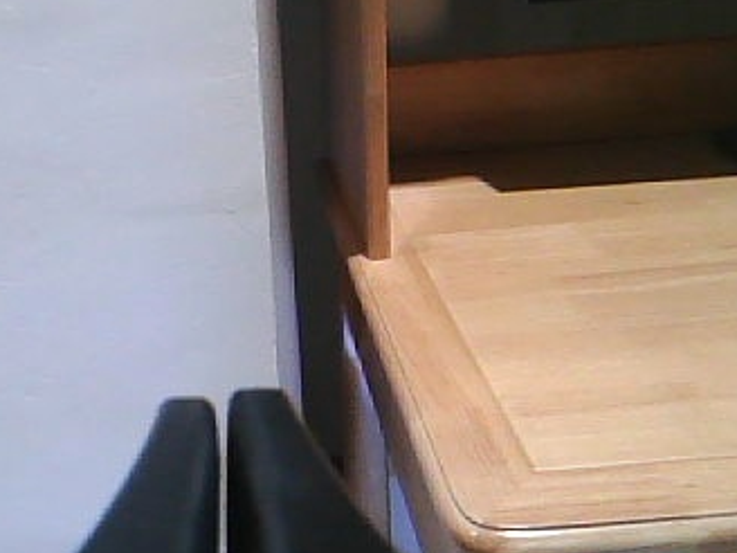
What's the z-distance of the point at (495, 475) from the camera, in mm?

Maybe 521 mm.

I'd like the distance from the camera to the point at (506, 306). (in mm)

It's 681 mm away.

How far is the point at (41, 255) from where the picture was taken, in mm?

737 mm from the camera.

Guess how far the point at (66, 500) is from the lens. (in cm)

Somewhere near 81.3 cm.

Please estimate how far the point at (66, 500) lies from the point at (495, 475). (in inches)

Around 16.1 in, point to point.

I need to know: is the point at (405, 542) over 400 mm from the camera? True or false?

True

